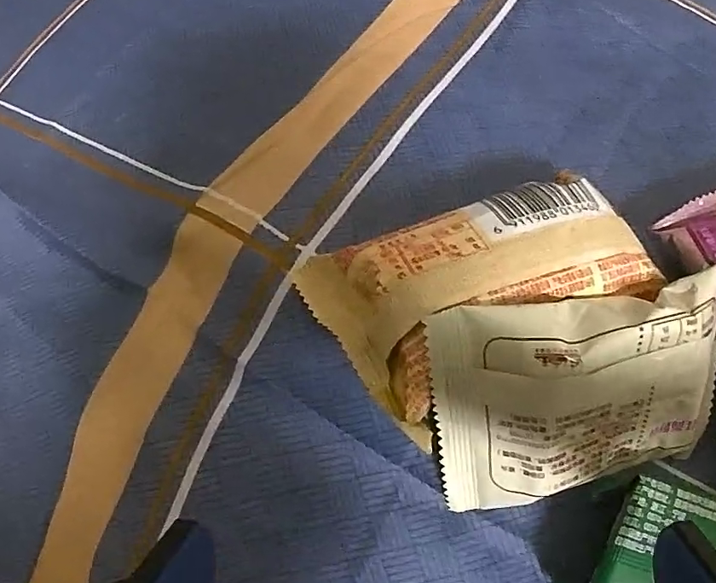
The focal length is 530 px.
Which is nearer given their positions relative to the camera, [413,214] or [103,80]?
[413,214]

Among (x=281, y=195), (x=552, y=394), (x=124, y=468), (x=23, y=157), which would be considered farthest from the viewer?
(x=23, y=157)

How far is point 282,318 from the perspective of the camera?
6.54 inches

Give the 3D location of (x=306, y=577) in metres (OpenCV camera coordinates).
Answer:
(-0.017, 0.082, 0.136)

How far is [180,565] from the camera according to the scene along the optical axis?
8.5 centimetres

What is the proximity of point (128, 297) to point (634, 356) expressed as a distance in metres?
0.162

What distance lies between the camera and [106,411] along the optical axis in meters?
0.162

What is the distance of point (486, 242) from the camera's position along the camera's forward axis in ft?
0.415

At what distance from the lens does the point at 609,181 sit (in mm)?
174

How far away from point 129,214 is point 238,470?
0.106 metres

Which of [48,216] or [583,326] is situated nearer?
[583,326]

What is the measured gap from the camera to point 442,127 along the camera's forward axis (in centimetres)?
18.8

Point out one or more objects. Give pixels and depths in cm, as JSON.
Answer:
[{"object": "cream packet", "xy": [570, 405], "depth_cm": 11.2}]

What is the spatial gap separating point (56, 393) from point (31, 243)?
70 millimetres

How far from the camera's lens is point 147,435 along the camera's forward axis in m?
0.157

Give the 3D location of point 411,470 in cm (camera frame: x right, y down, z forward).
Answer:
(1.5, 5.2, 14.5)

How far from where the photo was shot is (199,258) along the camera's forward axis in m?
0.178

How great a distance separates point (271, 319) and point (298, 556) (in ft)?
0.241
